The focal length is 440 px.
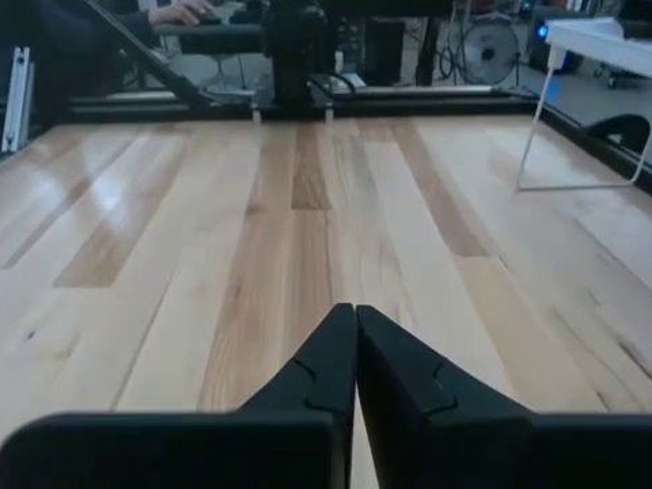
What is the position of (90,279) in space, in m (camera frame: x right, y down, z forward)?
(-0.183, 0.027, 0.335)

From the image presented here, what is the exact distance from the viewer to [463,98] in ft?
2.273

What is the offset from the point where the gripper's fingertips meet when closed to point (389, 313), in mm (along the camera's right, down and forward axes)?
(36, 28, 193)

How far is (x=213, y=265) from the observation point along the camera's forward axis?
349 millimetres

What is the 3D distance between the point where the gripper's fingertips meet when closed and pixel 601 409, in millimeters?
202

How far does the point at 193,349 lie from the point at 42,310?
4.79 inches

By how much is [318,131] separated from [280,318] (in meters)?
0.390

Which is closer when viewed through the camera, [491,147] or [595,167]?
[595,167]

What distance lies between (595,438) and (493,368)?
24.6 cm

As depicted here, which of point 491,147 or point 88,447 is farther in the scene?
point 491,147

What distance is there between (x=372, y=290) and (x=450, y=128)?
1.292 ft

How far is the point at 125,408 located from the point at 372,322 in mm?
200

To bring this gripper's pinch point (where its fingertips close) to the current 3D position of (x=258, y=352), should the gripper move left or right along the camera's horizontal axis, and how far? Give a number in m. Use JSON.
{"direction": "left", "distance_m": 0.049}

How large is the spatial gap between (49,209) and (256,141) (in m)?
0.263

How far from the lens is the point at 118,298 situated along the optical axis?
0.314 meters

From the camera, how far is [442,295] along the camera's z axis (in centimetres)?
31.9

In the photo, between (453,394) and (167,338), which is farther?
(167,338)

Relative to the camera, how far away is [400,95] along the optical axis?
71.0 cm

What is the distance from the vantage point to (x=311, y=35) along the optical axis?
0.611 m

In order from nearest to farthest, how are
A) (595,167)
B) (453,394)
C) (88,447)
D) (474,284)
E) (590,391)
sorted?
(88,447) → (453,394) → (590,391) → (474,284) → (595,167)

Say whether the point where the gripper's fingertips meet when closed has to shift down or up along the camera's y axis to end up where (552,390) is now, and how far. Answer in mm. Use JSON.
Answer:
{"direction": "down", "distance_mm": 63}

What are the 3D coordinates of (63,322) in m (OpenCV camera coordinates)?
(-0.179, 0.053, 0.293)

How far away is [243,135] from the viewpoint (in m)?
0.617

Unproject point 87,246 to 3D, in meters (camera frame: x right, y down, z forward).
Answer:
(-0.206, 0.002, 0.374)

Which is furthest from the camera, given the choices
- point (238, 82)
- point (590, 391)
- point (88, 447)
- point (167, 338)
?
point (238, 82)

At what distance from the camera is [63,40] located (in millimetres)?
634

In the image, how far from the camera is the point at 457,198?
0.447 m
